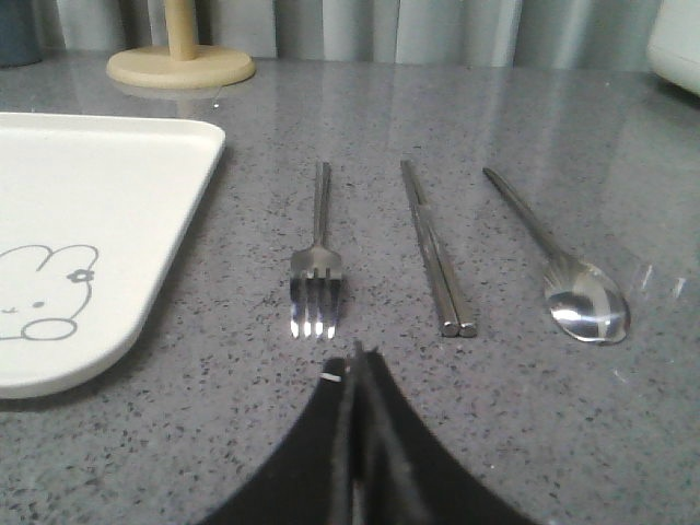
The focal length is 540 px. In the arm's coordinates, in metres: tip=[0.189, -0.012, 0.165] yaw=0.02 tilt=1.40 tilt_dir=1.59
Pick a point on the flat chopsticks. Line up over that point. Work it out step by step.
Flat chopsticks: pixel (438, 252)
Where the gripper would land: below the image
Offset right in the image ~ 0.042 m
Offset up in the image ~ 0.152 m
Image right, in the arm's axes = (cos(yaw), sin(yaw)) = (cos(0.02), sin(0.02)) = (1.000, 0.020)
Image up, in the arm's axes = (-sin(yaw), cos(yaw)) = (-0.020, 1.000)
Move = offset right * image right + offset up * image up = 0.042 * (1.000, 0.020) + 0.152 * (-0.020, 1.000) = (0.039, 0.153) m
New position = tip + move = (0.189, -0.012) + (0.039, 0.153) = (0.228, 0.141) m
Length of the move = sqrt(0.039**2 + 0.153**2) = 0.158 m
Lined up before the move (within 0.02 m)? 0.158 >= 0.02, so no
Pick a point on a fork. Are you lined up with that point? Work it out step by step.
Fork: pixel (318, 264)
Where the gripper would land: below the image
Offset right in the image ~ -0.017 m
Offset up in the image ~ 0.124 m
Image right, in the arm's axes = (cos(yaw), sin(yaw)) = (cos(0.02), sin(0.02)) = (1.000, 0.020)
Image up, in the arm's axes = (-sin(yaw), cos(yaw)) = (-0.020, 1.000)
Move = offset right * image right + offset up * image up = -0.017 * (1.000, 0.020) + 0.124 * (-0.020, 1.000) = (-0.019, 0.124) m
New position = tip + move = (0.189, -0.012) + (-0.019, 0.124) = (0.170, 0.112) m
Length of the move = sqrt((-0.019)**2 + 0.124**2) = 0.125 m
Lined up (within 0.02 m)? 0.125 >= 0.02, so no
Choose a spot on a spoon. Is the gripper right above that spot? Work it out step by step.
Spoon: pixel (569, 275)
Where the gripper would land: below the image
Offset right in the image ~ 0.105 m
Offset up in the image ~ 0.140 m
Image right, in the arm's axes = (cos(yaw), sin(yaw)) = (cos(0.02), sin(0.02)) = (1.000, 0.020)
Image up, in the arm's axes = (-sin(yaw), cos(yaw)) = (-0.020, 1.000)
Move = offset right * image right + offset up * image up = 0.105 * (1.000, 0.020) + 0.140 * (-0.020, 1.000) = (0.102, 0.142) m
New position = tip + move = (0.189, -0.012) + (0.102, 0.142) = (0.291, 0.130) m
Length of the move = sqrt(0.102**2 + 0.142**2) = 0.175 m
Lined up (within 0.02 m)? 0.175 >= 0.02, so no
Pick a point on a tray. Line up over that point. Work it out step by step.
Tray: pixel (89, 219)
Where the gripper would land: below the image
Offset right in the image ~ -0.143 m
Offset up in the image ~ 0.177 m
Image right, in the arm's axes = (cos(yaw), sin(yaw)) = (cos(0.02), sin(0.02)) = (1.000, 0.020)
Image up, in the arm's axes = (-sin(yaw), cos(yaw)) = (-0.020, 1.000)
Move = offset right * image right + offset up * image up = -0.143 * (1.000, 0.020) + 0.177 * (-0.020, 1.000) = (-0.147, 0.174) m
New position = tip + move = (0.189, -0.012) + (-0.147, 0.174) = (0.042, 0.162) m
Length of the move = sqrt((-0.147)**2 + 0.174**2) = 0.228 m
Lined up before the move (within 0.02 m)? 0.228 >= 0.02, so no
